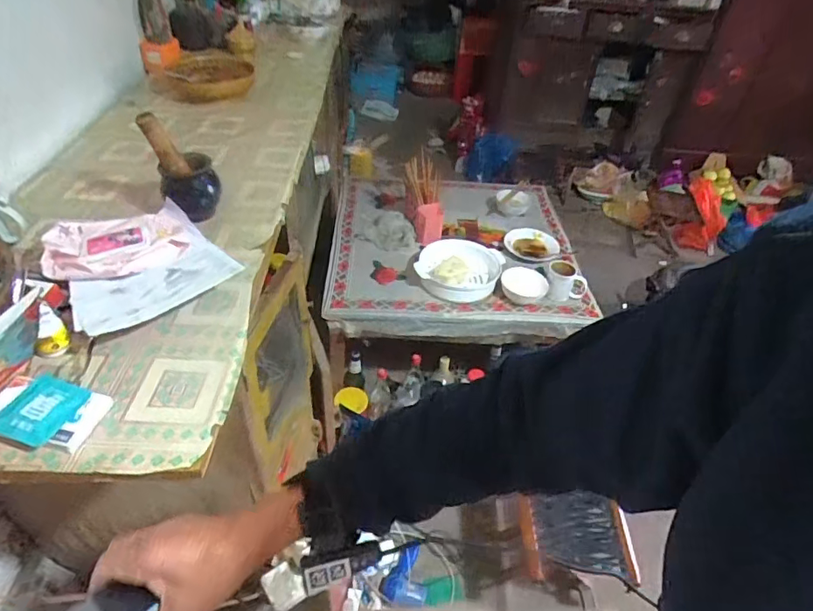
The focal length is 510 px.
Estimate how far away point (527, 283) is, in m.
1.442
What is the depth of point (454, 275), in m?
1.440
